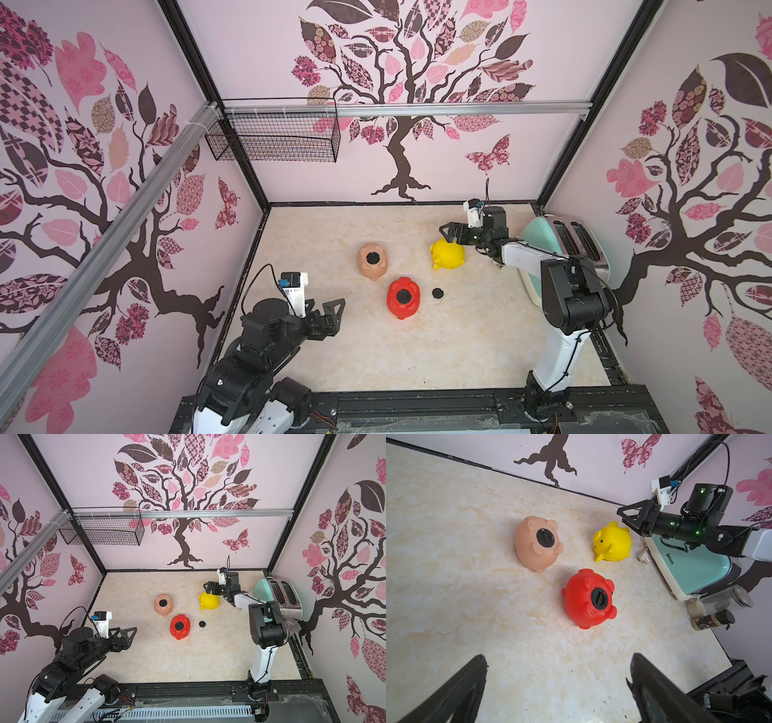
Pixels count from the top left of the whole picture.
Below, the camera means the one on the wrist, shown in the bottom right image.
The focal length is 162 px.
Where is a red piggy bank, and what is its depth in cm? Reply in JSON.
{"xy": [589, 599], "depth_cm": 32.0}
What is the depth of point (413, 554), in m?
0.323
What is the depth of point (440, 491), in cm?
41.8
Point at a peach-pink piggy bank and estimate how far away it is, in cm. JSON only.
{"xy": [536, 544], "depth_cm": 33.6}
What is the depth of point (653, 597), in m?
0.544
